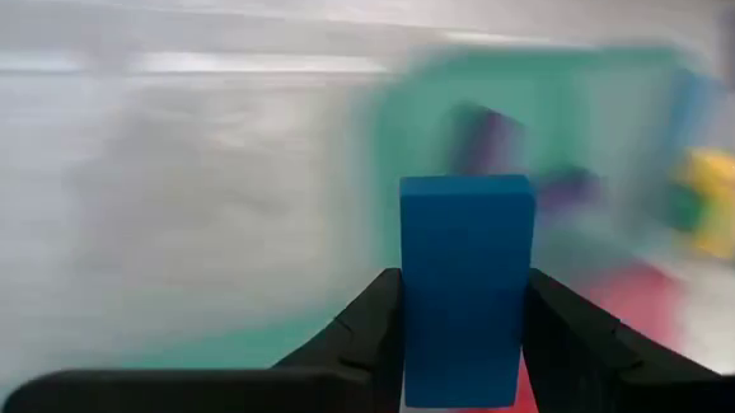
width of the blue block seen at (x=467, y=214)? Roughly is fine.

Approximately 0.03 m

